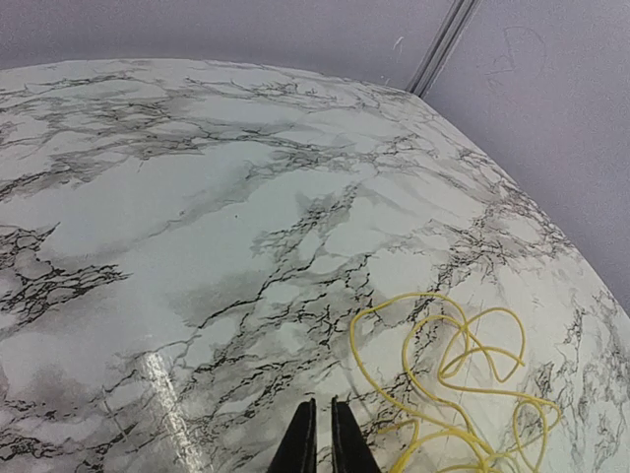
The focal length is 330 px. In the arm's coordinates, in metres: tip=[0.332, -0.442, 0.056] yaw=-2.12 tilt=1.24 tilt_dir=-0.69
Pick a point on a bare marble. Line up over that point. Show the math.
Bare marble: at (204, 216)
Spot straight below the gripper: (284, 441)
Offset right in the picture ≈ -0.059 m
Offset up in the picture ≈ 0.120 m
Picture right, in the arm's axes = (cos(yaw), sin(yaw)) = (cos(-2.12), sin(-2.12)) = (-0.522, -0.853)
Picture up, in the arm's axes = (-sin(yaw), cos(yaw)) = (0.853, -0.522)
Move = offset right × picture right + offset up × picture up = -0.059 × (-0.522, -0.853) + 0.120 × (0.853, -0.522) = (0.133, -0.012) m
Goal = tip + move = (0.332, -0.442) + (0.133, -0.012) = (0.465, -0.454) m
Distance to move = √(0.133² + (-0.012)²) = 0.134 m
Already lined up (within 0.02 m)? 0.134 ≥ 0.02, so no
